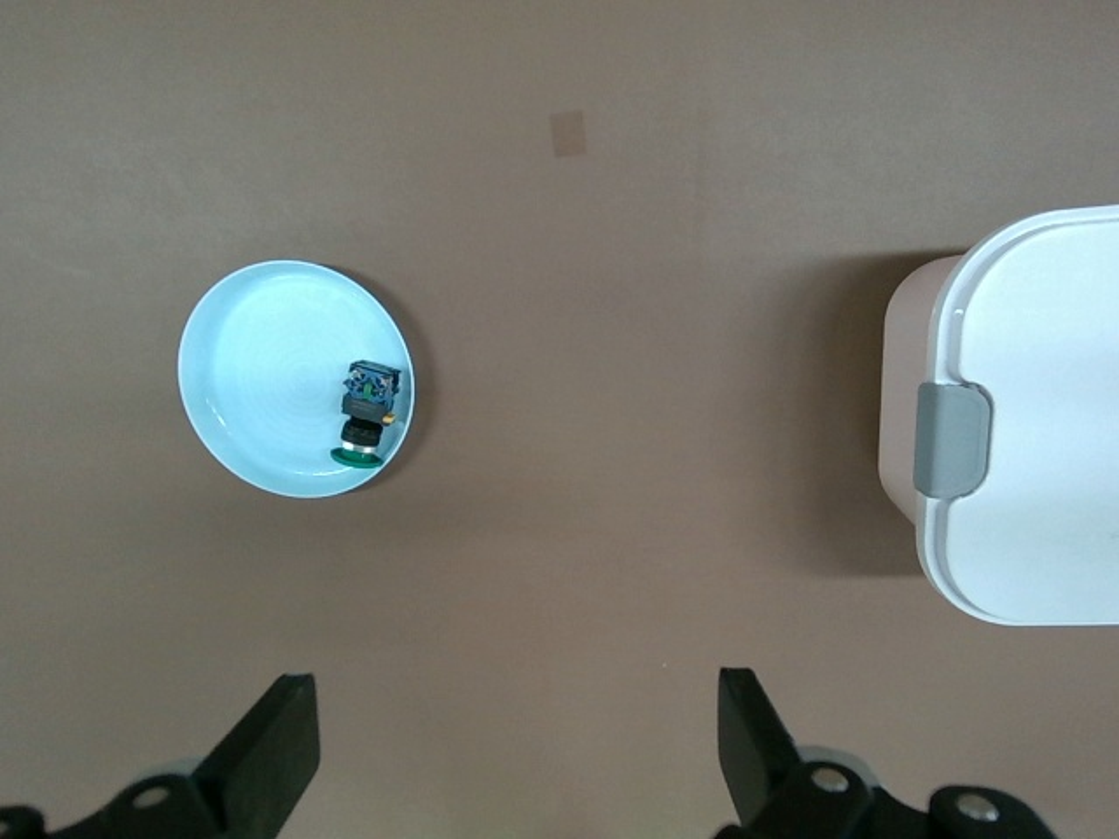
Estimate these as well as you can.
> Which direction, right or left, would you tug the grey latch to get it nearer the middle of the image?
Left
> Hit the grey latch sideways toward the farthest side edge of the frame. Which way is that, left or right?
Left
